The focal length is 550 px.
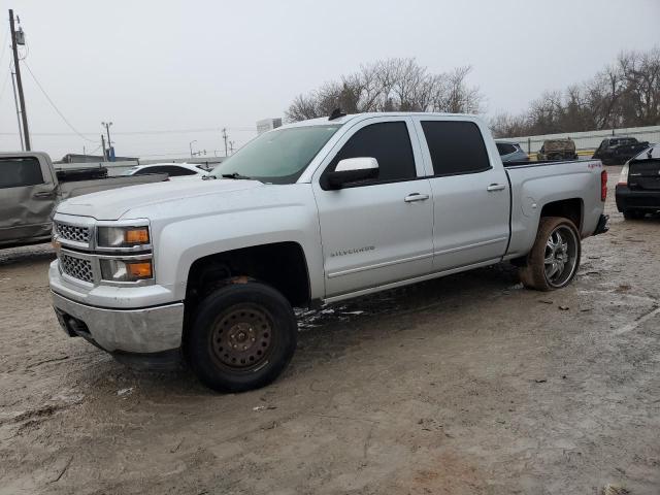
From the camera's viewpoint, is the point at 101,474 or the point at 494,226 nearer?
the point at 101,474

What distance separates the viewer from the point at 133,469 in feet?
9.86

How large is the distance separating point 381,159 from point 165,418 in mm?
2604

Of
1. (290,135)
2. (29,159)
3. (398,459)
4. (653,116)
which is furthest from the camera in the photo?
(653,116)

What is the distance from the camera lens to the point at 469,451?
3014mm

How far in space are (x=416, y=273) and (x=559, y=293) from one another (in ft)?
7.36

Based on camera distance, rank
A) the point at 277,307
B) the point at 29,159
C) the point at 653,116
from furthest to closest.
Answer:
1. the point at 653,116
2. the point at 29,159
3. the point at 277,307

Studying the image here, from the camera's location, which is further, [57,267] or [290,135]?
[290,135]

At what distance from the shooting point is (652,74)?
62.7m

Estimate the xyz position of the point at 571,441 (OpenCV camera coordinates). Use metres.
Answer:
(1.34, 1.08, 3.06)

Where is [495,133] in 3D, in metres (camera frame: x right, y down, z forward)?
(23.36, -16.08, 77.62)

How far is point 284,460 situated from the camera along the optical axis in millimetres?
3029

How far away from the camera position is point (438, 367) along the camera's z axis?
419 cm

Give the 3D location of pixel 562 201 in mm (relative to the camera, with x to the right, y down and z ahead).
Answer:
(2662, -525, 6297)

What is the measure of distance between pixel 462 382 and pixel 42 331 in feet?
13.8

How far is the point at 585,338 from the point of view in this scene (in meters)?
4.67

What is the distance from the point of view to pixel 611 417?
10.9 feet

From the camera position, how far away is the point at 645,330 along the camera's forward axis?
4.79 meters

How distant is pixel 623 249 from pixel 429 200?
202 inches

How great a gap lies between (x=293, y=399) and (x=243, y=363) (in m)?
0.43

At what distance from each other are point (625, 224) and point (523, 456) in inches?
367

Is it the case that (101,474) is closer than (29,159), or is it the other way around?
(101,474)

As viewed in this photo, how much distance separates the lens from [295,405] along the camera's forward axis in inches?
145
